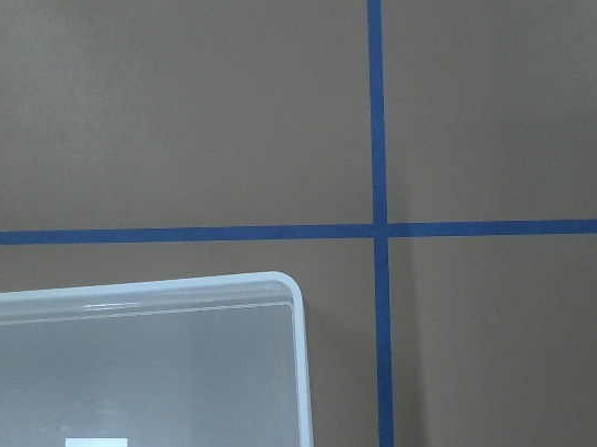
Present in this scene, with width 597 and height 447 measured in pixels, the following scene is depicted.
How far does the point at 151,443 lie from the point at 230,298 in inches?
4.45

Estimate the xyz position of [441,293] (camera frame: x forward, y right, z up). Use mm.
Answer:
(348, 99, -49)

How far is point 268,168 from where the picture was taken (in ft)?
1.224

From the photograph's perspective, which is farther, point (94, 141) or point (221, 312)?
point (94, 141)

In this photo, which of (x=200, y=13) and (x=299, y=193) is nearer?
(x=299, y=193)

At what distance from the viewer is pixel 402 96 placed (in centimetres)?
37.0

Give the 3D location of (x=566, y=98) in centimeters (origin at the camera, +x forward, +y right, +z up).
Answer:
(35.8, 19.1, 8.9)

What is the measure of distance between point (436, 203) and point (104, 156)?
0.809 feet

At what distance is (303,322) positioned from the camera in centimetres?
26.4

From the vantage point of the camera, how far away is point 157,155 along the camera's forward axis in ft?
1.256

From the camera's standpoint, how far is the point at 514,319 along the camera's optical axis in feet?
1.117

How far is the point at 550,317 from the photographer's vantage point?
13.32 inches

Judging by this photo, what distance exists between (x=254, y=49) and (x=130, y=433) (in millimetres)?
291

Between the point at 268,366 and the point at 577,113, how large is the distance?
0.926 feet

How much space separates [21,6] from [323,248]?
30.6 cm

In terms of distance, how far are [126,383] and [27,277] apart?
0.108 m

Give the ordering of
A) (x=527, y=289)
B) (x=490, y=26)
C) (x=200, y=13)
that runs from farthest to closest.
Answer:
1. (x=200, y=13)
2. (x=490, y=26)
3. (x=527, y=289)

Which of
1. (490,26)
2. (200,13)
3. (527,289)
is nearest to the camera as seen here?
(527,289)

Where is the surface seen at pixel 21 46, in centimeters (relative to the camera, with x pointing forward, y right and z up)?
(40.7, -21.5, 13.7)

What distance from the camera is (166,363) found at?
14.14 inches

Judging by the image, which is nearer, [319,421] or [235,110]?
[319,421]

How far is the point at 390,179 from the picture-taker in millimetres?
363

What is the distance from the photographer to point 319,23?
385mm
